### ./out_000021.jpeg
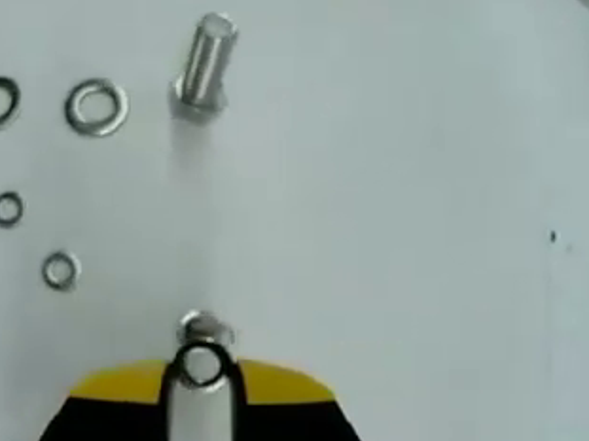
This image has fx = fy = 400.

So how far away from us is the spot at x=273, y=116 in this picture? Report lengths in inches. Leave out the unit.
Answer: 9.1
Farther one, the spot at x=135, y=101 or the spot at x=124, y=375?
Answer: spot at x=135, y=101
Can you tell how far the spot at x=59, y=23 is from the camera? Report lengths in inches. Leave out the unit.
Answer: 7.6
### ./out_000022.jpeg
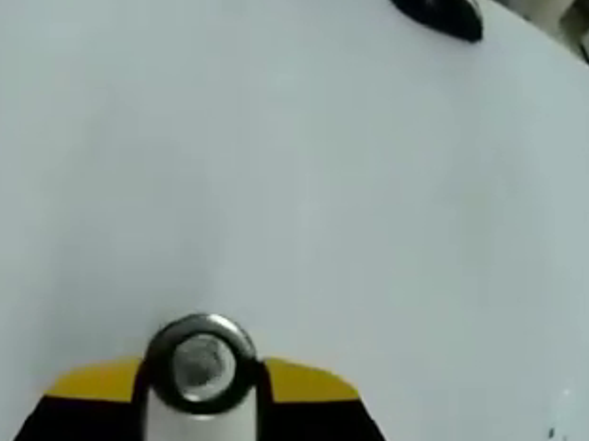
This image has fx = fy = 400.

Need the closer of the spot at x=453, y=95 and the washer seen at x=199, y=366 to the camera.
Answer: washer seen at x=199, y=366
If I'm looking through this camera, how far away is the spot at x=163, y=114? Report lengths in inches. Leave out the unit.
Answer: 8.5
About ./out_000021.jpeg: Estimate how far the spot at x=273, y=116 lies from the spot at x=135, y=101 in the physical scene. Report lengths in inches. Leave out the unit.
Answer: 3.2
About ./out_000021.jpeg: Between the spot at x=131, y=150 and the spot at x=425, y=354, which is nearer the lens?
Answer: spot at x=131, y=150
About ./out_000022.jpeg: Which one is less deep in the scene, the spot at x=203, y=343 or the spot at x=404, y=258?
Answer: spot at x=203, y=343
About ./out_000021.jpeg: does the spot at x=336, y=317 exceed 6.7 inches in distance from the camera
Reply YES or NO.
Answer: YES
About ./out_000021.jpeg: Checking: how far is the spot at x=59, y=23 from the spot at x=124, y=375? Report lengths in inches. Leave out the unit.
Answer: 8.5
